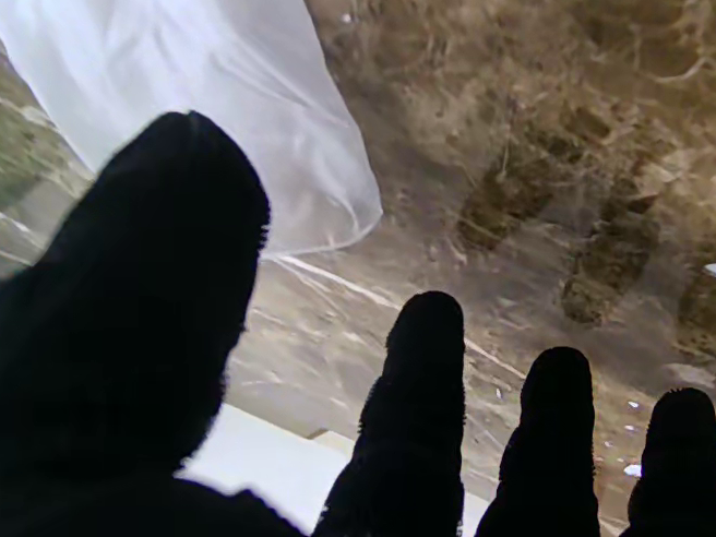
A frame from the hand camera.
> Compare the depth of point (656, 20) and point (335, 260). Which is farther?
point (335, 260)
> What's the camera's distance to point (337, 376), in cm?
34.0
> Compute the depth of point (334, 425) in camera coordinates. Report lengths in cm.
43.1
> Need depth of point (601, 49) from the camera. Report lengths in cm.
10.3
